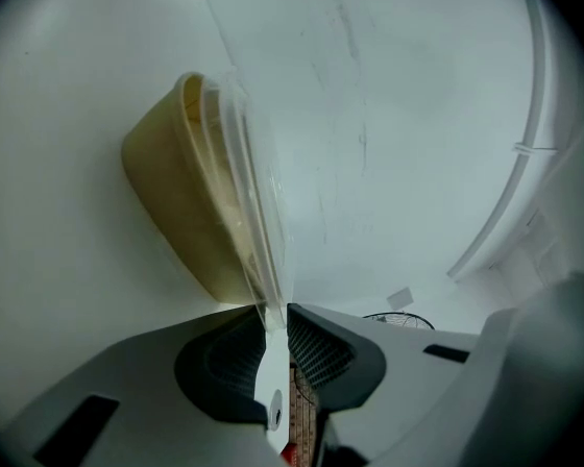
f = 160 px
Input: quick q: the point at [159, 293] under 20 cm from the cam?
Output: Yes
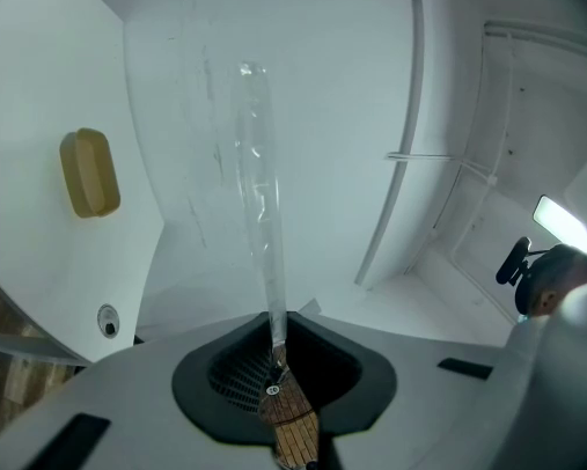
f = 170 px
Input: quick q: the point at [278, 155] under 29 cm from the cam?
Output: No
